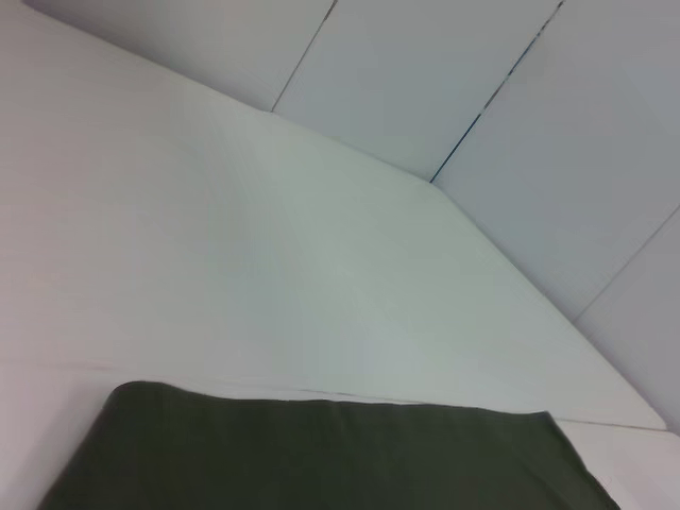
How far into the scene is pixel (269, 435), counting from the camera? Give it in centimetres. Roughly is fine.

Looks like 37 centimetres.

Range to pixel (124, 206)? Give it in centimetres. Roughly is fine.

Pixel (124, 206) sits about 50 centimetres away.

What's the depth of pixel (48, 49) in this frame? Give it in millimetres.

Looks like 668 millimetres.

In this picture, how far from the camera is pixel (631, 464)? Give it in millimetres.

About 661 millimetres from the camera.

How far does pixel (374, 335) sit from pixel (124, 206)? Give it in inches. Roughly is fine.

~9 inches

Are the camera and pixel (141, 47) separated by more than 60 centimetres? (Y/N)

Y

